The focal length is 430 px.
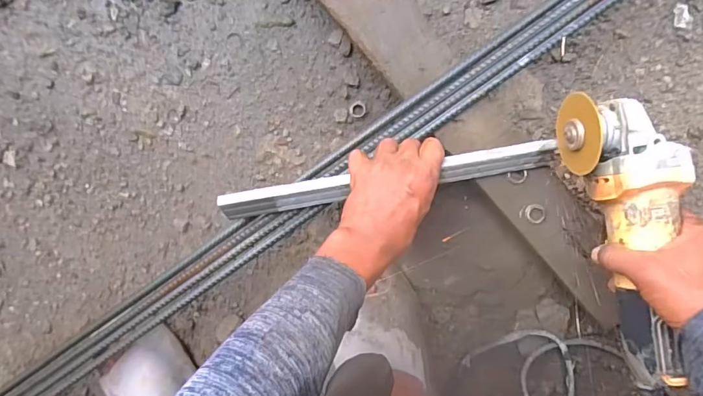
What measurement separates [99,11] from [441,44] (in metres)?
0.447

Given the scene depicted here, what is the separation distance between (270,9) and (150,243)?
0.356 m

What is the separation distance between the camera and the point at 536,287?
0.532 meters

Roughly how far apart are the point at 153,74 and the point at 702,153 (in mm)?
696

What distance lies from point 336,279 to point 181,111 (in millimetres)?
366

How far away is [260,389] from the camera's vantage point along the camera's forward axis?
0.269m

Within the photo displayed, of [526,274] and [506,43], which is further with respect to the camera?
[526,274]

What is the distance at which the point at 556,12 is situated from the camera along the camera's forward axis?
0.455m

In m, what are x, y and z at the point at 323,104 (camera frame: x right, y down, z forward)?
(-0.037, -0.121, 0.559)

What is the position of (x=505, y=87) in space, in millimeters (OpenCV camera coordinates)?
(189, -135, 530)

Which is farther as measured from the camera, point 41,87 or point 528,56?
point 41,87

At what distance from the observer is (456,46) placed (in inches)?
21.00

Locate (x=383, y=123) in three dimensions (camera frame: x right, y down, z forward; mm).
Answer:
(36, -83, 482)

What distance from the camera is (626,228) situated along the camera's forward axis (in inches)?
15.26

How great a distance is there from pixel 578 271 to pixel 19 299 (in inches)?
29.55

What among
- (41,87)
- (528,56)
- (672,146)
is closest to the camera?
(672,146)

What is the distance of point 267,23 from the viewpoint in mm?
555

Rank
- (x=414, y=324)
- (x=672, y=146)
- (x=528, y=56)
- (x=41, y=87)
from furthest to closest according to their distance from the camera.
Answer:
(x=41, y=87) → (x=414, y=324) → (x=528, y=56) → (x=672, y=146)

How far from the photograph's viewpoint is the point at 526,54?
461 millimetres

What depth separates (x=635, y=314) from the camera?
1.280ft

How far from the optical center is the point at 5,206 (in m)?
0.610

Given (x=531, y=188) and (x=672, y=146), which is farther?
(x=531, y=188)

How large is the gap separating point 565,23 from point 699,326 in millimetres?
312
